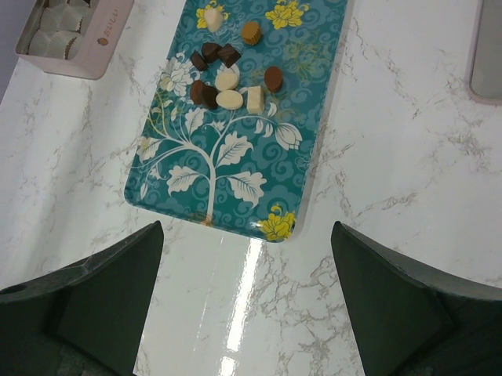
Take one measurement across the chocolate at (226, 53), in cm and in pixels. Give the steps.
True size ≈ 2.8 cm
Endpoints: (221, 48), (235, 62)
Apparent size = √((235 - 221)² + (62 - 48)²) = 20 px
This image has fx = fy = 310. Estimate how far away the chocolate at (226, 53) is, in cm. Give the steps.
Distance from the camera = focal length × true size / apparent size = 310 × 2.8 / 20 = 43.4 cm
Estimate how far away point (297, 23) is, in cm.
43.7
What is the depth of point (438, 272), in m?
0.087
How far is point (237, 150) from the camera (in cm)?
42.4
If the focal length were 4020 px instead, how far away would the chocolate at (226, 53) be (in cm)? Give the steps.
Distance from the camera = focal length × true size / apparent size = 4020 × 2.8 / 20 = 562.8 cm
